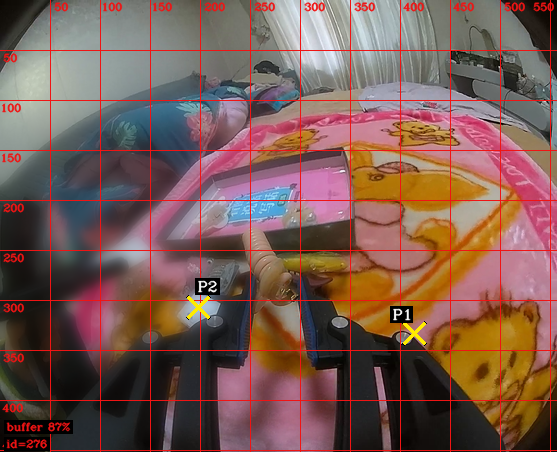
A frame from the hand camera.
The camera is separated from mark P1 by 13 cm.
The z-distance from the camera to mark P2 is 21 cm.
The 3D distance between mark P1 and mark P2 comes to 21 cm.
